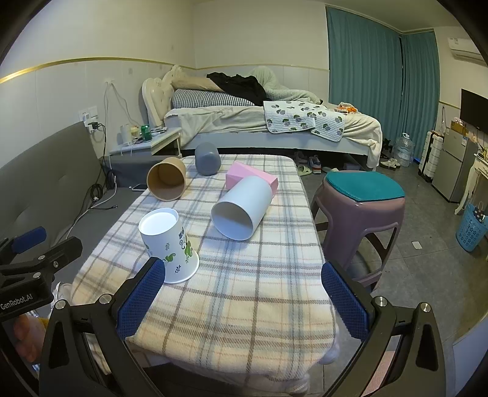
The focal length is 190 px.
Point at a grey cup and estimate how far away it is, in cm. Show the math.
Pixel: (207, 158)
Edges: (194, 160), (220, 158)
Apparent size = √((220 − 194)² + (160 − 158)²) = 26 px
Physical size ≈ 6.7 cm
Distance from the camera = focal length × physical size / apparent size = 190 × 6.7 / 26 = 49.0 cm
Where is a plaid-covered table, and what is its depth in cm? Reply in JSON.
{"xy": [244, 293], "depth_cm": 21.2}
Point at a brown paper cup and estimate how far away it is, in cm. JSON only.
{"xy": [166, 183], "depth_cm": 45.1}
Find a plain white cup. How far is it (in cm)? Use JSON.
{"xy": [242, 208], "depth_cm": 25.3}
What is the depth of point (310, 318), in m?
0.175
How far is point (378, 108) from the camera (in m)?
2.312
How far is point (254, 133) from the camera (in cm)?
142.2
